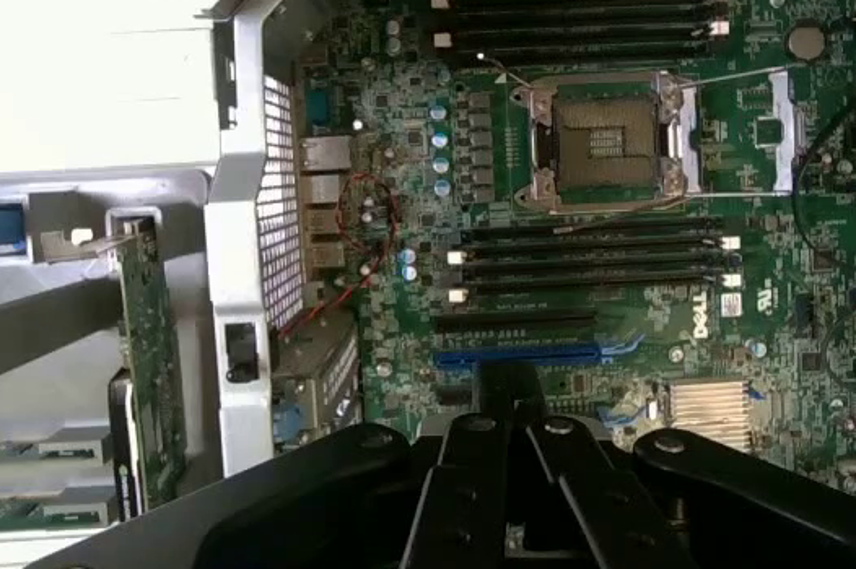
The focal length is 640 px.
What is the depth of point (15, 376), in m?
0.37
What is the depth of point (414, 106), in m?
0.36
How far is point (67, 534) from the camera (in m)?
0.36
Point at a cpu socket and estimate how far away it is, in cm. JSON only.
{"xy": [609, 135], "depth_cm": 35.5}
